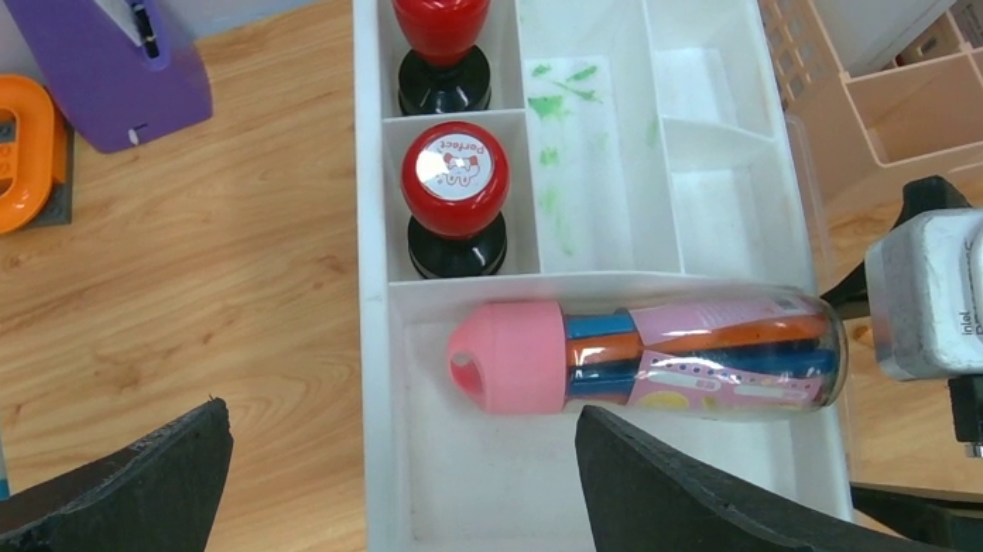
closest to claw, the white tray @ (660,208) or the purple stapler @ (112,45)	white tray
gripper tip distance to the pink cap @ (507,346) (mm)	74
